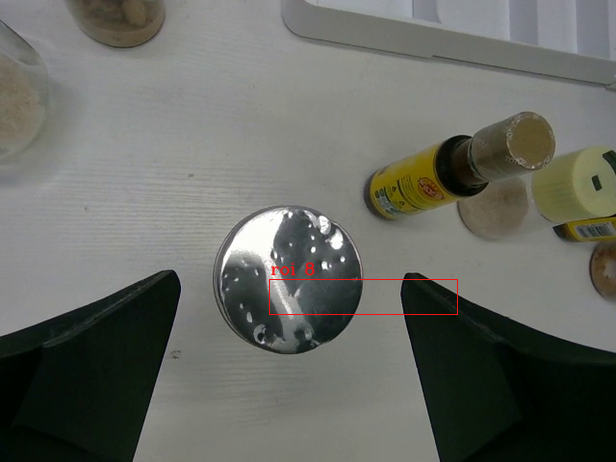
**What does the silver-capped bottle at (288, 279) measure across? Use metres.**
0.056

